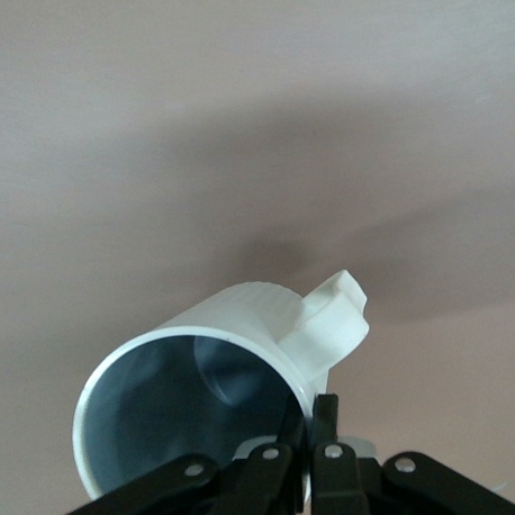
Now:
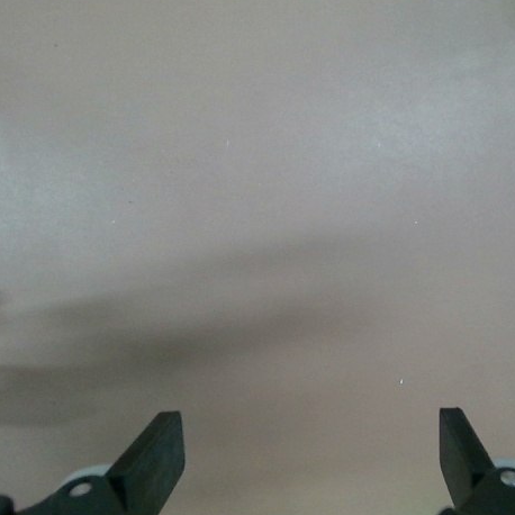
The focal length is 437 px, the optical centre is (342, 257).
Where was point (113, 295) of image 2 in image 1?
[39, 370]
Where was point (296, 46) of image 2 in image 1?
out of view
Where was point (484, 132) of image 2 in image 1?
out of view
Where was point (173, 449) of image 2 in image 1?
on the gripper
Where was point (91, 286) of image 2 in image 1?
[3, 357]
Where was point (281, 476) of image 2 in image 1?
out of view
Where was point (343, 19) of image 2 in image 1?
out of view
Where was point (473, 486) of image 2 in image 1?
on the gripper
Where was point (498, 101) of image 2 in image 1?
out of view
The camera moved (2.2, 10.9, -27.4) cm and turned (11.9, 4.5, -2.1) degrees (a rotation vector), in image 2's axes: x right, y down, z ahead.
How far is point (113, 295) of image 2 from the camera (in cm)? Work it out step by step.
Match in image 1: (39, 370)
Lens distortion: small
Without the rotation = (39, 370) rotated by (-11.9, -4.5, 2.1) degrees = (-49, 471)
Shift in y = 471 - 295 = 176 px
Pixels from centre = 471 - 257 = 214 px
Depth = (focal length * move down - pixels from centre * move ahead) / shift = (437 * 10.9 - 214 * (-27.4)) / 176 = (4763.3 - (-5863.6)) / 176 = 10626.9 / 176 = 60.4 cm
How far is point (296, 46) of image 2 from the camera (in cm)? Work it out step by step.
Match in image 1: out of view, so can't triangulate
Estimated depth ≈ 54.6 cm
